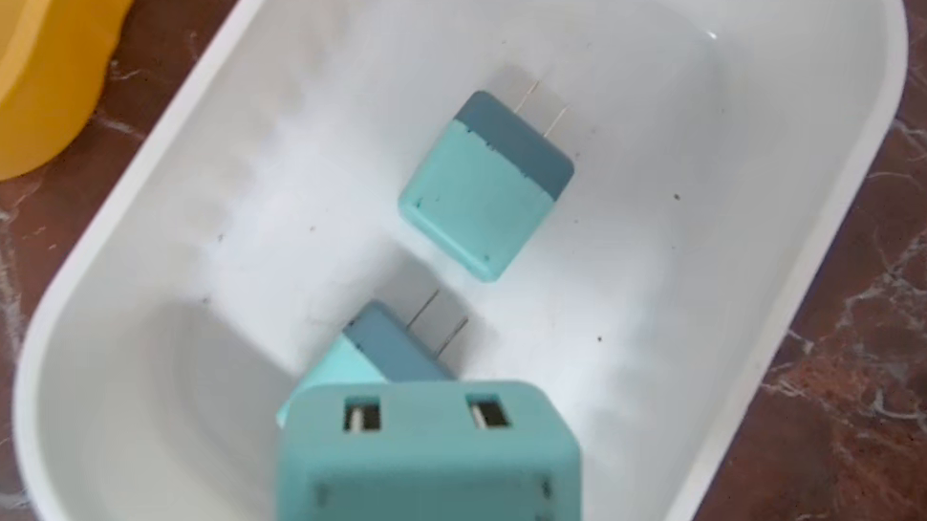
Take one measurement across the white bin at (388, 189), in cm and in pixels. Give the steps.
Real size ≈ 16.3 cm
Endpoints: (196, 65), (743, 420)
Size in the image = √((743 − 196)² + (420 − 65)²) = 652 px
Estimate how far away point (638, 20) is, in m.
0.238
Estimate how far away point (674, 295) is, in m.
0.220
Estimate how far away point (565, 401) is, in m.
0.222
